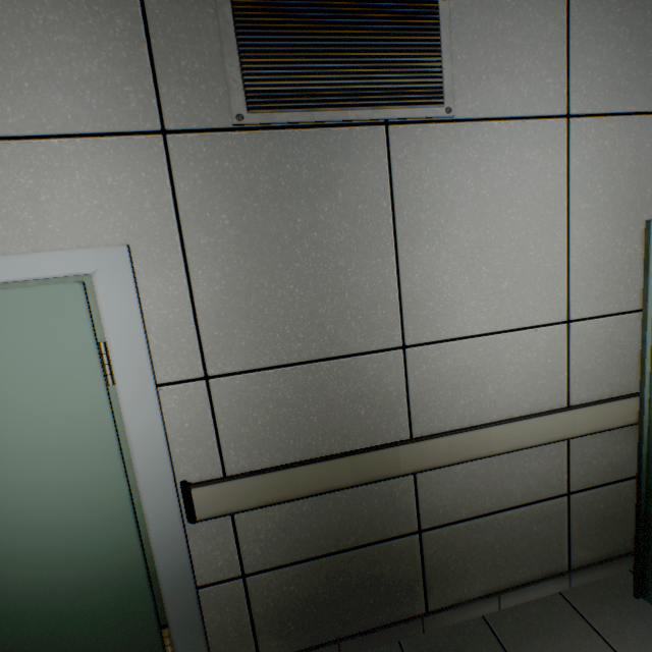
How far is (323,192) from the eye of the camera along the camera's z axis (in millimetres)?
1411

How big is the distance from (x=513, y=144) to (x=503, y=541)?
2.09 meters

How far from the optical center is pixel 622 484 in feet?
6.34

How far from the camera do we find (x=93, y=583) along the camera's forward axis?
1.44 metres

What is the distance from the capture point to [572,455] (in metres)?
1.84

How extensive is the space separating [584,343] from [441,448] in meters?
0.97

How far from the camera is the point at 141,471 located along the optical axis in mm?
1404

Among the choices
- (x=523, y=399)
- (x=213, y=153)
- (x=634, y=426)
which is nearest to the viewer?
(x=213, y=153)

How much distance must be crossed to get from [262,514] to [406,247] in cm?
144

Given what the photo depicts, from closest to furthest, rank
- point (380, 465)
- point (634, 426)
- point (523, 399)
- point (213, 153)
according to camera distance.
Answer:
point (213, 153) < point (380, 465) < point (523, 399) < point (634, 426)

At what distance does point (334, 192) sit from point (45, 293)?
123 centimetres

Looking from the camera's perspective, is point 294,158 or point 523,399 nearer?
point 294,158

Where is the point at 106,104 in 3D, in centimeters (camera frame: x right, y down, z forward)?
(-83, -84, 123)

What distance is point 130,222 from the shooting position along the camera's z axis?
1.29 meters

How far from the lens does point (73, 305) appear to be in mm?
1286

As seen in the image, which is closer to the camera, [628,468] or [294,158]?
[294,158]

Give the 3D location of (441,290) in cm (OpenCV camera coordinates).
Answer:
(56, -17, 157)

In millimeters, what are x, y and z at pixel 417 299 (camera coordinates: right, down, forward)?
(434, -129, 1552)

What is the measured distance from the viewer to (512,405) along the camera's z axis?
1725 millimetres

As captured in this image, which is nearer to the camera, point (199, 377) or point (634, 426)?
point (199, 377)

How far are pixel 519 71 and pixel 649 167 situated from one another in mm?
879

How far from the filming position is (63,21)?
1174mm

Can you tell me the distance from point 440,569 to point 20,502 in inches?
79.7
